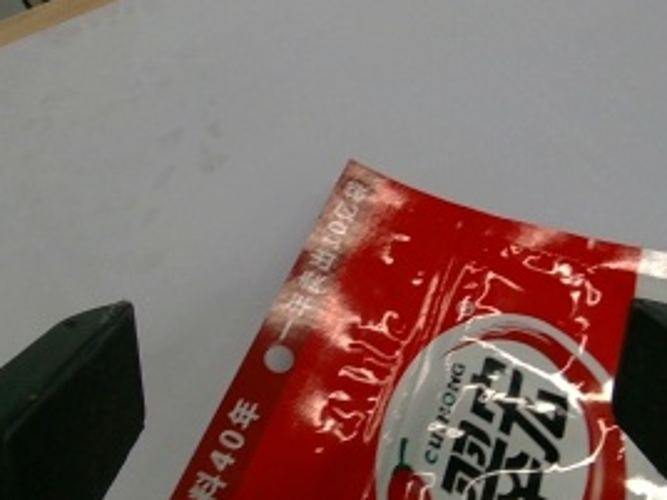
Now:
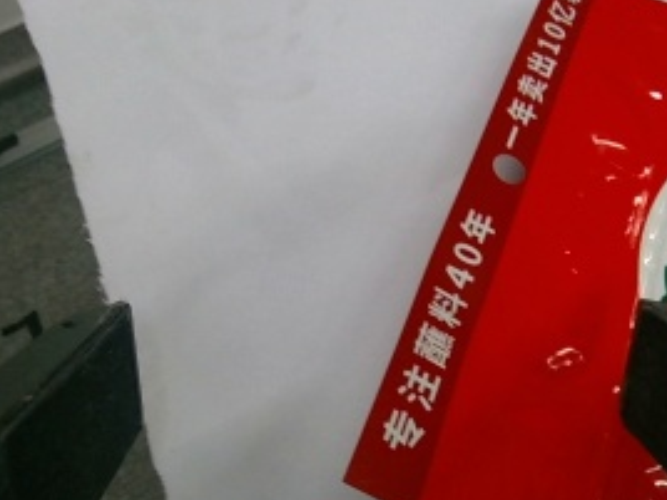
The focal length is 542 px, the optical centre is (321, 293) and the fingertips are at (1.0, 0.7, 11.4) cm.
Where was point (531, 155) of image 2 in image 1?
[300, 344]
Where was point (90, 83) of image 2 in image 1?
out of view
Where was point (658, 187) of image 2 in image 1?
[404, 367]
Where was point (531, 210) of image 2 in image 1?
[292, 395]
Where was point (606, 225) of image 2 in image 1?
[355, 405]
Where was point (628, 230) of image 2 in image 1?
[374, 408]
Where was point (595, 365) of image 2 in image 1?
out of view
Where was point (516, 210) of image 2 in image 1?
[279, 396]
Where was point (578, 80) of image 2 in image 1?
[352, 271]
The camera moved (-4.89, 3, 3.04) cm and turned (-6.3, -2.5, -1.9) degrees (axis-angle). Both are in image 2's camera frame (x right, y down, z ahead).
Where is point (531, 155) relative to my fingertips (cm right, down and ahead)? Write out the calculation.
Same point in image 1: (300, 344)
Lens distortion: small
With the camera's turn undone = (300, 344) rotated by (6.3, 2.5, 1.9) degrees = (323, 284)
Parallax in x = 323 - 531 = -208 px
Pixels from centre = 323 - 321 = 2 px
Depth = (focal length * move right - pixels from centre * move ahead) / parallax = (542 * (-4.89) - 2 * 3.04) / (-208) = (-2650.38 - 6.08) / (-208) = -2656.46 / (-208) = 12.8 cm
Right of the camera = (x - centre x) * depth / focal length = (531 - 321) * 12.8 / 542 = 5.0 cm
Down from the camera = (y - centre y) * depth / focal length = (155 - 293) * 12.8 / 542 = -3.3 cm
Offset = (right, down, depth) - fingertips = (5.0, -3.3, 12.8) - (1.0, 0.7, 11.4) = (4.0, -4.0, 1.4) cm
Would closing now pinch that exact spot? no
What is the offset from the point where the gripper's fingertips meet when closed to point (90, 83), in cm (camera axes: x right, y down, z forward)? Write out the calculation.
Same point in image 1: out of view, so can't triangulate
Depth ≈ 19.9 cm
Right of the camera = (x - centre x) * depth / focal length = (90 - 321) * 19.9 / 542 = -8.5 cm
Down from the camera = (y - centre y) * depth / focal length = (83 - 293) * 19.9 / 542 = -7.7 cm
Offset = (right, down, depth) - fingertips = (-8.5, -7.7, 19.9) - (1.0, 0.7, 11.4) = (-9.5, -8.4, 8.5) cm
Would closing now pinch that exact spot? no
